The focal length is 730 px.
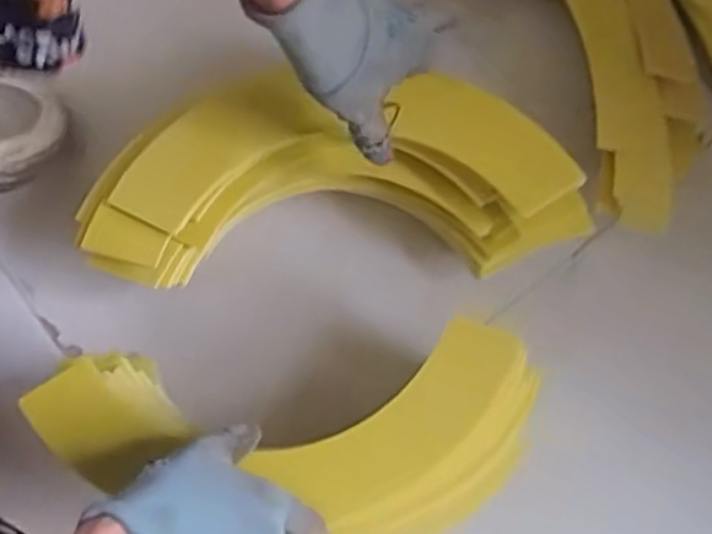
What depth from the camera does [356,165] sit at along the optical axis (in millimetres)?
568

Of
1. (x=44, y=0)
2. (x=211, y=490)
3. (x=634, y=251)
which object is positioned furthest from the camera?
(x=634, y=251)

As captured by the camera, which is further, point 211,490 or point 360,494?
point 360,494

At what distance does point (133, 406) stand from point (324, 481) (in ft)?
0.474

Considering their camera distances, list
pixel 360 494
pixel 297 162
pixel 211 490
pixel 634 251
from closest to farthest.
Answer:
pixel 211 490, pixel 360 494, pixel 297 162, pixel 634 251

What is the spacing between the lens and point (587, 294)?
2.288 feet

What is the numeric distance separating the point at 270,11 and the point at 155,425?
0.288m

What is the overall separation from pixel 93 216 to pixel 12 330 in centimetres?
17.2

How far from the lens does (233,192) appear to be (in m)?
0.563

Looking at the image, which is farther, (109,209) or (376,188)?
(376,188)

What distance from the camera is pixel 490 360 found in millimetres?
512

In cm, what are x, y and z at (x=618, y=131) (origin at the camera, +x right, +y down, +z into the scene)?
(21.5, -11.1, 59.7)

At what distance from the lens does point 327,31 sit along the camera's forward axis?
420 millimetres

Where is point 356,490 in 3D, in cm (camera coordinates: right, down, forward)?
(0.0, 15.2, 49.7)

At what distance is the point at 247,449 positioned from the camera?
1.628 ft

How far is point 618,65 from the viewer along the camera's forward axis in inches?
23.74

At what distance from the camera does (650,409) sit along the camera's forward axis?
2.353 feet

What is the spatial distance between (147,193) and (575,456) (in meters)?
0.485

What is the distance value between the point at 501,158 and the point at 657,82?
17.3 cm

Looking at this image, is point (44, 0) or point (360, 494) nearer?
point (44, 0)

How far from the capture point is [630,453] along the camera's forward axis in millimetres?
725

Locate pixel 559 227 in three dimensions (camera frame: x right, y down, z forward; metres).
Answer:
(0.152, -0.029, 0.545)

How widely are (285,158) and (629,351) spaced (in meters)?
0.397
